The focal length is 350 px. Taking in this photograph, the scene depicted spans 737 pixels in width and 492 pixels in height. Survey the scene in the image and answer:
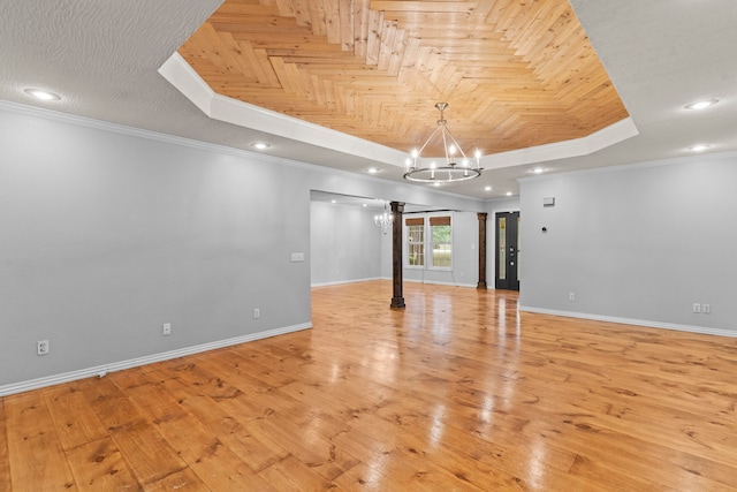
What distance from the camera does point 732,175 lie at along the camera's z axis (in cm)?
495

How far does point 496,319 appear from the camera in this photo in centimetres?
607

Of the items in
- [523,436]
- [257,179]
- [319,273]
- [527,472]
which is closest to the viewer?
[527,472]

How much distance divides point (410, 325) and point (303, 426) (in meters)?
3.39

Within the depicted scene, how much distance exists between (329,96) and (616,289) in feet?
18.5

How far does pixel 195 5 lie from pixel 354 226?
10108 millimetres

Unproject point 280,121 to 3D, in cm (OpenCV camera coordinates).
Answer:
(-102, -145, 401)

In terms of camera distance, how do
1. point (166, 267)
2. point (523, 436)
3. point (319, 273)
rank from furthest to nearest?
point (319, 273) → point (166, 267) → point (523, 436)

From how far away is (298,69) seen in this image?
9.71 feet

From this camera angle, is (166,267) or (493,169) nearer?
(166,267)

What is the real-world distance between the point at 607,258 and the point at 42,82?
24.8 ft

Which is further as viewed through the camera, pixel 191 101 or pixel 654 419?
pixel 191 101

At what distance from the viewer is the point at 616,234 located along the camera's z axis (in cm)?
587

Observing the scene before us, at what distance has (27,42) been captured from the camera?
2.12m

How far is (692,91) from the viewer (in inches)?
113

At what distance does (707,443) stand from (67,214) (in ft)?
18.2

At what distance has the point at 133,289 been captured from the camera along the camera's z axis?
376 centimetres

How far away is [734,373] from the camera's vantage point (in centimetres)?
351

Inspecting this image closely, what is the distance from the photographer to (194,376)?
3.51 meters

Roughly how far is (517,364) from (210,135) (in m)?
4.34

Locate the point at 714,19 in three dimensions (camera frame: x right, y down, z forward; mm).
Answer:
(1922, -1260, 1917)

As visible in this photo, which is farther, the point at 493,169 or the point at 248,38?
the point at 493,169

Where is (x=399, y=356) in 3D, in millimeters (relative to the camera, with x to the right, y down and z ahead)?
(363, 1315, 4105)
